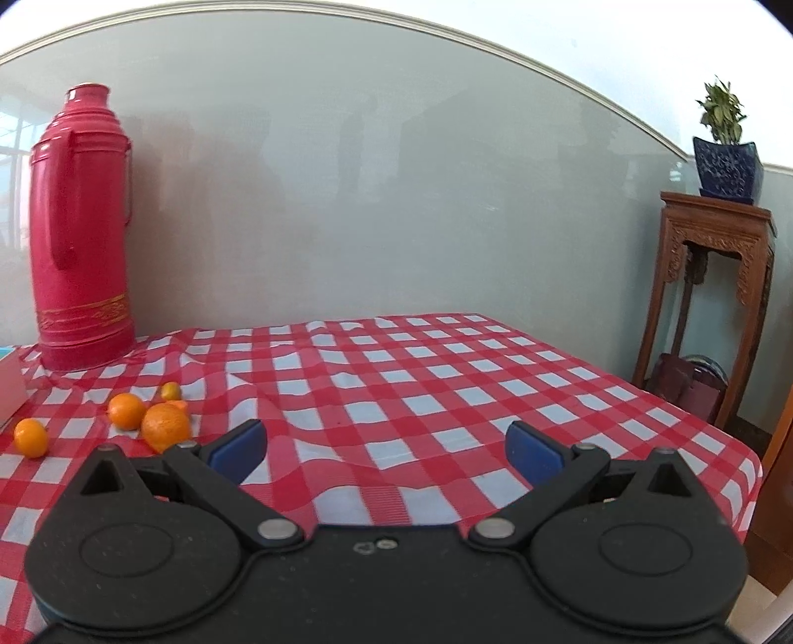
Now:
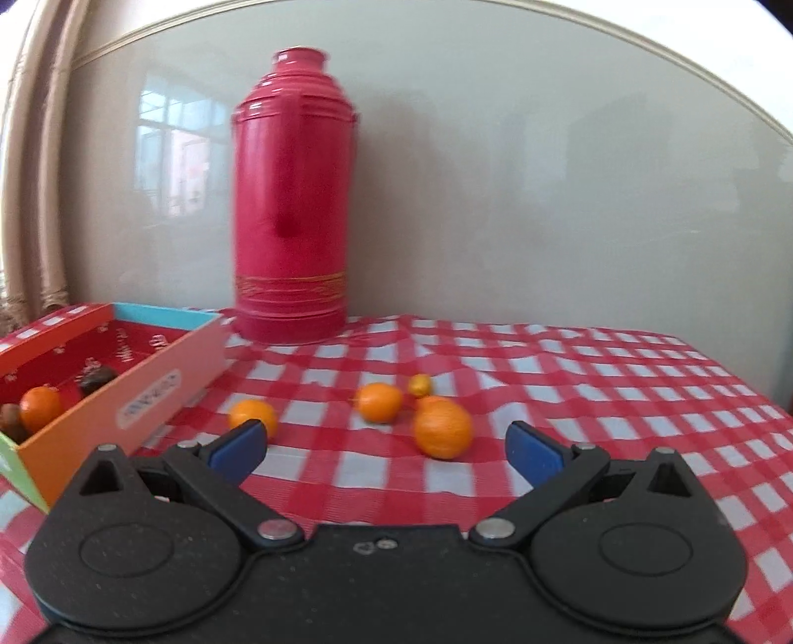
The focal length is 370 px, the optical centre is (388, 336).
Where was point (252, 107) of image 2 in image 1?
[42, 148]
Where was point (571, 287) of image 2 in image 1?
[352, 280]
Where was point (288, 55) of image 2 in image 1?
[76, 92]
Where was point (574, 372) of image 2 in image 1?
[336, 363]
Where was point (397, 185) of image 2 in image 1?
[174, 205]
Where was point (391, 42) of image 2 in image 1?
[177, 65]
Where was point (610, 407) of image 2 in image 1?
[365, 393]
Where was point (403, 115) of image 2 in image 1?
[181, 135]
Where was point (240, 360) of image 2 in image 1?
[40, 389]
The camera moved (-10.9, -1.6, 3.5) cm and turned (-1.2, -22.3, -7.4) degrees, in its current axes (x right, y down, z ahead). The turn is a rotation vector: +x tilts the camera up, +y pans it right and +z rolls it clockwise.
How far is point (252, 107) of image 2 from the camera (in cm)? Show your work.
In image 1: (42, 148)
Lens distortion: too large to triangulate
Depth ~ 33.9 cm
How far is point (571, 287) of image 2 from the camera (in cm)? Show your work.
In image 1: (352, 280)
Lens distortion: too large to triangulate
Depth ~ 54.2 cm
